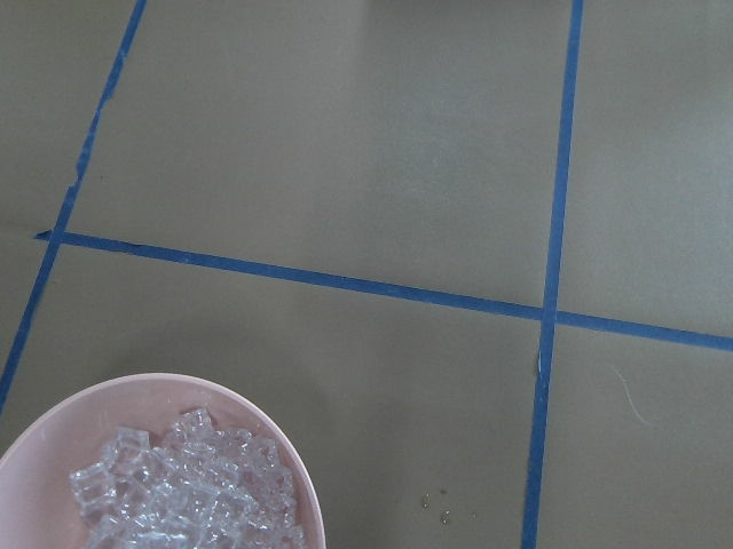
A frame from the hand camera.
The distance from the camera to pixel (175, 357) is 16.1in.
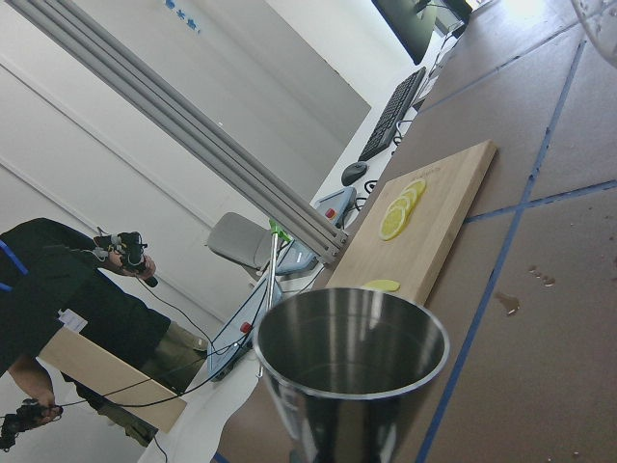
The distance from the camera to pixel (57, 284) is 45.4in.
